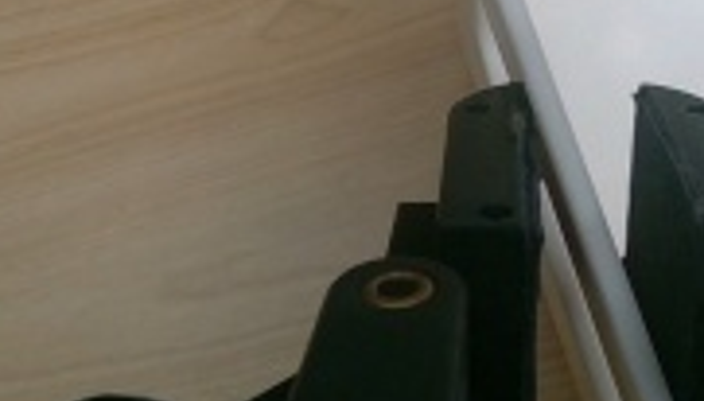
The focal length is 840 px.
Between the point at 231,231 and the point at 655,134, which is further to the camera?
the point at 231,231

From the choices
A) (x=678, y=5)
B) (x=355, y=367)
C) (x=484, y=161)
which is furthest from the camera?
(x=678, y=5)

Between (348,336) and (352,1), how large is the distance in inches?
5.77

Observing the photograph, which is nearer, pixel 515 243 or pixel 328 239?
pixel 515 243

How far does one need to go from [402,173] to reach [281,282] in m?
0.03

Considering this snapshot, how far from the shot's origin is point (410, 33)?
0.20 m

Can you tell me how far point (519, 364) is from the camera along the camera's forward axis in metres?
0.08

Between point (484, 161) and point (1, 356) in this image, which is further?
point (1, 356)

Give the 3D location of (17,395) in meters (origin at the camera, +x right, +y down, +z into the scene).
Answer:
(-0.064, 0.038, 0.182)

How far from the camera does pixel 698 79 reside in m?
0.18

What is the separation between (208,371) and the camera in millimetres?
177

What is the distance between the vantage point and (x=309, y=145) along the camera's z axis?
0.19m

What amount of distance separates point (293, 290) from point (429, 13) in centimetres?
7.2

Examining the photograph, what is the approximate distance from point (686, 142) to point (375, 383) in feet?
0.14

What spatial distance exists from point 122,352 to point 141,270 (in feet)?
0.06

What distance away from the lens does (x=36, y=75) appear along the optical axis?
21.0 cm

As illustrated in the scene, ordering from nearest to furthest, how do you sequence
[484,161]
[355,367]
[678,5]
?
[355,367], [484,161], [678,5]

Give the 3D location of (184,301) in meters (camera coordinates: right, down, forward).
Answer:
(-0.033, 0.020, 0.183)

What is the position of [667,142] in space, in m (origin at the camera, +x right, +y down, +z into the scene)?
(0.033, -0.006, 0.085)

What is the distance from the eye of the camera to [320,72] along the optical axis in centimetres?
19.8

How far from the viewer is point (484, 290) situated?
80 mm

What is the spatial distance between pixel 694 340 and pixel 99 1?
0.18 meters

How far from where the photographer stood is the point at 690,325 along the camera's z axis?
75 mm
